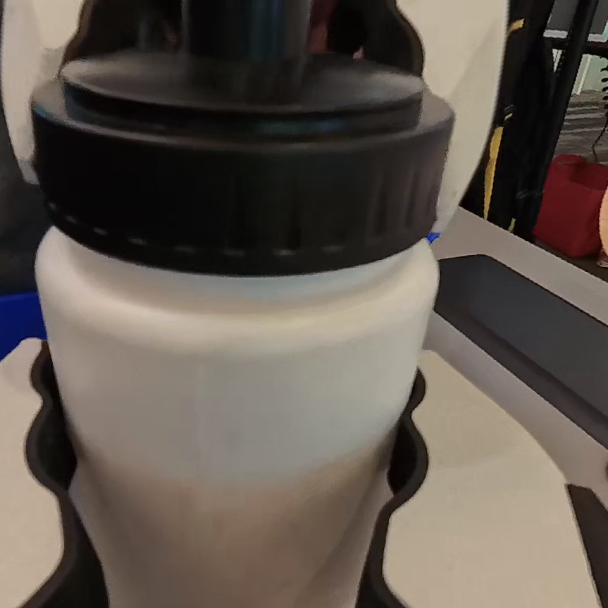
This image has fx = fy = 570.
As the crow flies, the surface at 85,400 to the surface at 238,27 is 0.058 metres.
As the crow flies, the surface at 533,424 to the surface at 96,532 is 0.317 metres.
As the crow flies, the surface at 266,46 to the surface at 594,196 is 2.504 metres.
In this image, the depth of the surface at 266,46 is roughly 0.083 metres.
The camera depth at the surface at 594,196 is 2.337 metres.
Between the surface at 533,424 and the surface at 244,88, the nearer to the camera turns out to be the surface at 244,88.
In this image, the depth of the surface at 238,27 is roughly 0.081 metres.
